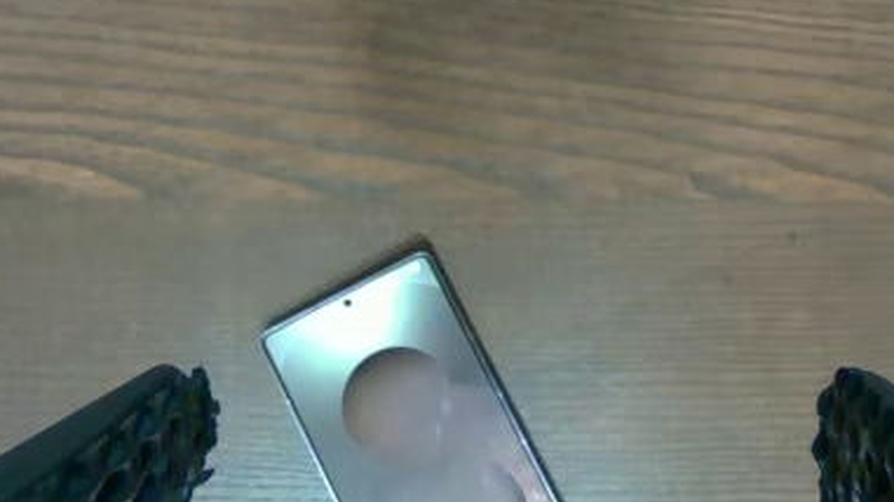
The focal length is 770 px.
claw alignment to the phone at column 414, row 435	42 mm to the left, 175 mm down
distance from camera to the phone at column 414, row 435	315 mm
